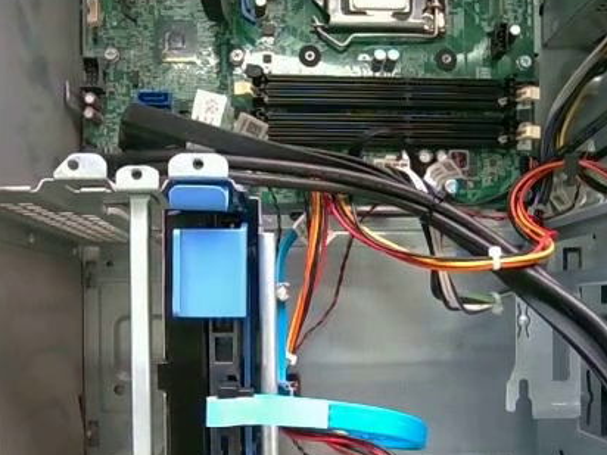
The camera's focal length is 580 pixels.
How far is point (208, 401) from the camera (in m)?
0.165
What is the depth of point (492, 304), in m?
0.299
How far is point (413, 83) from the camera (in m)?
0.312
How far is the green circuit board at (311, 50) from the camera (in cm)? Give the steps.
Physical size ≈ 24.4 cm
Endpoints: (85, 53), (533, 49)
Size in the image = √((533 - 85)² + (53 - 49)²) = 448 px
Depth = focal length × physical size / size in the image = 580 × 24.4 / 448 = 31.6 cm
